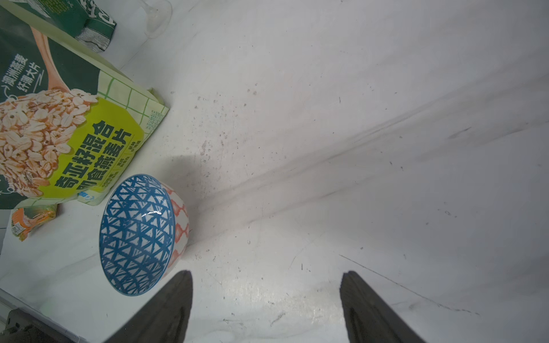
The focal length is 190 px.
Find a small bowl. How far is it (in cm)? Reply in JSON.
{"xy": [143, 236], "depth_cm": 24.5}
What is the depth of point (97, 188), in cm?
29.3
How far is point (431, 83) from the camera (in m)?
0.177
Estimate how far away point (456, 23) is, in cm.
17.8
